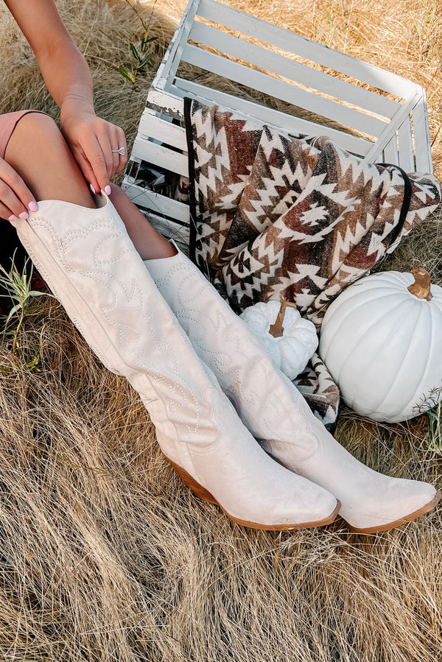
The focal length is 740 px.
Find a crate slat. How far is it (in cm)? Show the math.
Position in the image: (293, 71)
Endpoints: (191, 29), (396, 110)
Size in pixels = sqrt((396 - 191)^2 + (110 - 29)^2) = 220 px
True size ≈ 35.5 cm
Distance = focal length * true size / size in pixels = 740 * 35.5 / 220 = 119.4 cm
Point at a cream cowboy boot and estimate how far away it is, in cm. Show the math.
Position in the image: (164, 366)
Endpoints: (40, 201), (288, 528)
Size in pixels = sqrt((288 - 40)^2 + (528 - 201)^2) = 410 px
True size ≈ 43.1 cm
Distance = focal length * true size / size in pixels = 740 * 43.1 / 410 = 77.8 cm
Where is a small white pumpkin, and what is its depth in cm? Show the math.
Position in the image: (283, 334)
Endpoints: (257, 303), (306, 364)
Size in pixels = sqrt((306 - 257)^2 + (364 - 303)^2) = 78 px
True size ≈ 9.8 cm
Distance = focal length * true size / size in pixels = 740 * 9.8 / 78 = 93.0 cm
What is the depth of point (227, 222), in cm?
96.2
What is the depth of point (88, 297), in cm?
76.7
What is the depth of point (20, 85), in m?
1.21
